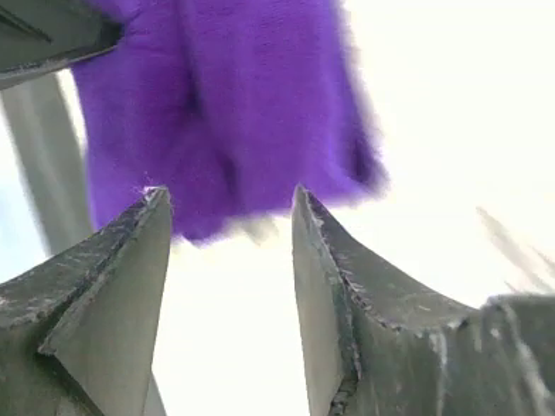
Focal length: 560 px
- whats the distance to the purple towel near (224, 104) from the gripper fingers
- 4.0in
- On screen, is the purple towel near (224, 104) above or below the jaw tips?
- above
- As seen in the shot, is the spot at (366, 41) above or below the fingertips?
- above
